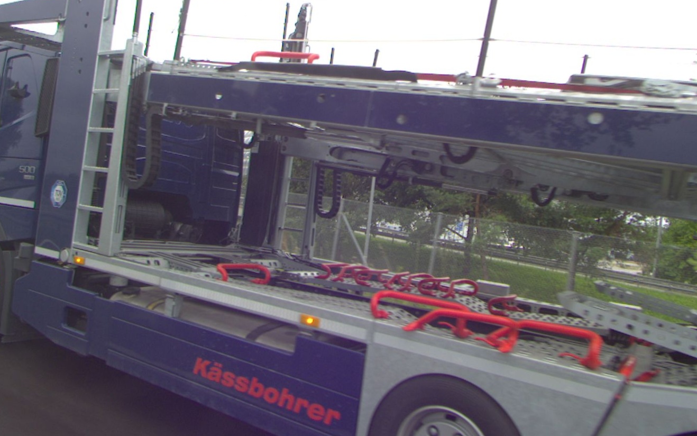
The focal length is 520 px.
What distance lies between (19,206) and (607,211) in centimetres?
480

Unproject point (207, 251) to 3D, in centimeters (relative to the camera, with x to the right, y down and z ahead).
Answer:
(-151, 34, 559)

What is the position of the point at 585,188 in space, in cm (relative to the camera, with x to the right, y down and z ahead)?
(201, -25, 443)

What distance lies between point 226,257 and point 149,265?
54.9 inches

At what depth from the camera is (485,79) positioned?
2.39 m

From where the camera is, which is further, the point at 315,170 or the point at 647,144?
the point at 315,170

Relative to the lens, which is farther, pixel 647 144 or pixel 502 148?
pixel 502 148

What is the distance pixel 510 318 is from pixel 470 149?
1938 millimetres

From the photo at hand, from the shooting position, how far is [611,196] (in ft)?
14.2

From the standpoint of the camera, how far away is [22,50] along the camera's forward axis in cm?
451

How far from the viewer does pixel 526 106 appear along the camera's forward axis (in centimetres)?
226

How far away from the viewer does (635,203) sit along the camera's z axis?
13.7ft

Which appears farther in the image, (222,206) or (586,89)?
(222,206)

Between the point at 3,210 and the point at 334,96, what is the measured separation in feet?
10.9

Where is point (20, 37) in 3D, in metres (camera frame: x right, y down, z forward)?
(-3.31, -1.75, 5.25)

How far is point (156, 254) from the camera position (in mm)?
3593

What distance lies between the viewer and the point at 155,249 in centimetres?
423

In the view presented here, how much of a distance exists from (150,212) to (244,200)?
187 centimetres

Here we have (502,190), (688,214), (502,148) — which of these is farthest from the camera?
(502,190)

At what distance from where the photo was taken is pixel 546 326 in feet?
12.6

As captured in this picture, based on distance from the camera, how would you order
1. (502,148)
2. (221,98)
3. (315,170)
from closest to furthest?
(502,148)
(221,98)
(315,170)

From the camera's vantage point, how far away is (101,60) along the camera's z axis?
5.93 metres

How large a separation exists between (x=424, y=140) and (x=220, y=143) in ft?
9.54
